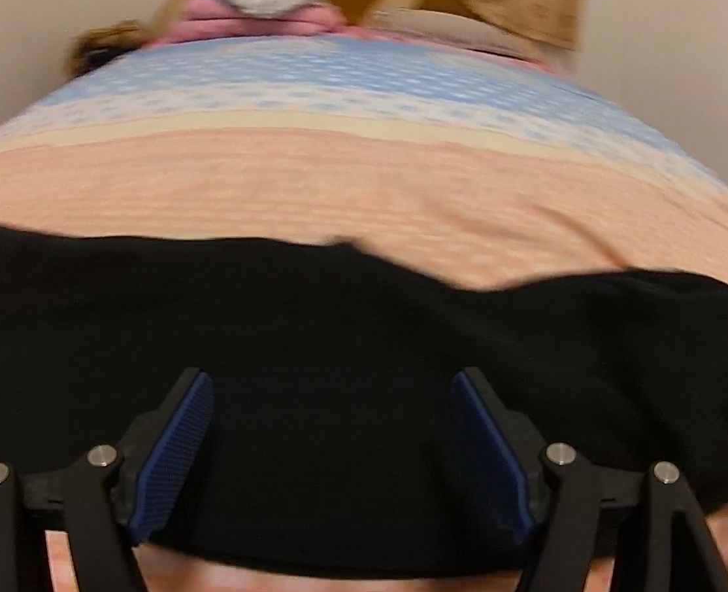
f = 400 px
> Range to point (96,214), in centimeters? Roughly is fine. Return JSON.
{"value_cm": 25}
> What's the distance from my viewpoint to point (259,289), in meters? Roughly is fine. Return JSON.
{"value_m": 0.20}
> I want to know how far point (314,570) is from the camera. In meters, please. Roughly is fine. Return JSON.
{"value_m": 0.11}
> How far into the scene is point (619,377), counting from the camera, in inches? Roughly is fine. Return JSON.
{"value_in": 7}
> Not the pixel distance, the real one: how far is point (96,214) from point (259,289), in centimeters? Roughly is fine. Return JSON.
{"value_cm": 17}
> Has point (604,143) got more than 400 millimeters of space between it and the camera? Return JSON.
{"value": true}
